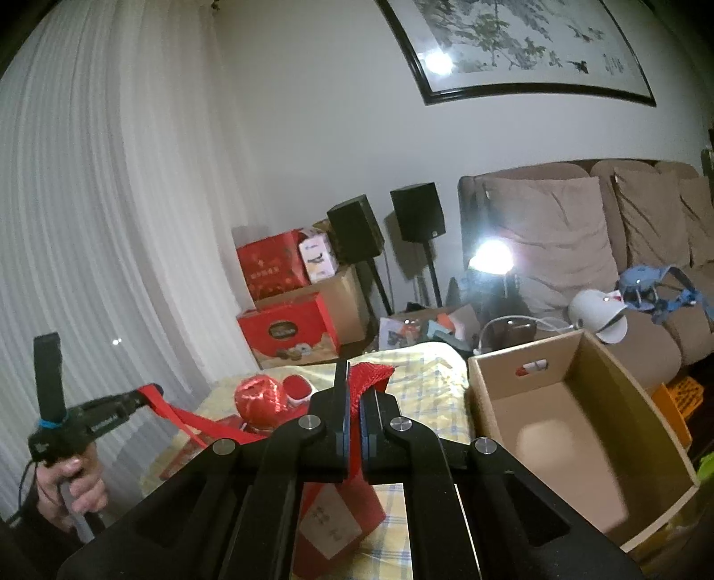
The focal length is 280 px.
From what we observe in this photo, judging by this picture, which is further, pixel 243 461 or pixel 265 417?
pixel 265 417

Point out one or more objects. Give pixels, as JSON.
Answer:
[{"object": "framed painting", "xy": [513, 45]}]

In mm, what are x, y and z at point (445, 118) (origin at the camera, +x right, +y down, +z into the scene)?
(444, -829, 1028)

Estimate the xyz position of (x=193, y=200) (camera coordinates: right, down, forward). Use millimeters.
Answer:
(-537, -327, 785)

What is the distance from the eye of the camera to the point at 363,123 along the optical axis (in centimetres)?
111.7

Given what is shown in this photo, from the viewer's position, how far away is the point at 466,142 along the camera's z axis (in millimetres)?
1051

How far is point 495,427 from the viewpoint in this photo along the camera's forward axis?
290 millimetres

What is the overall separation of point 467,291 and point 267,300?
79.3 cm

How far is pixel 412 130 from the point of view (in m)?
1.088

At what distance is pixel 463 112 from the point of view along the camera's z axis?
0.995 meters

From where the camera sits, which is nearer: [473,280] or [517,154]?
[473,280]

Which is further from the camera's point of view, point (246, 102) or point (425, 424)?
point (246, 102)

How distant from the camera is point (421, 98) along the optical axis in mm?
1013

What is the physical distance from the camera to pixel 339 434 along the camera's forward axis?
74 mm

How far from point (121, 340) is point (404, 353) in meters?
0.756

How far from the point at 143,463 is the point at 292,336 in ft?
2.306

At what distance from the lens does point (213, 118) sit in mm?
945

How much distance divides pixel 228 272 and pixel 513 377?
3.129 feet
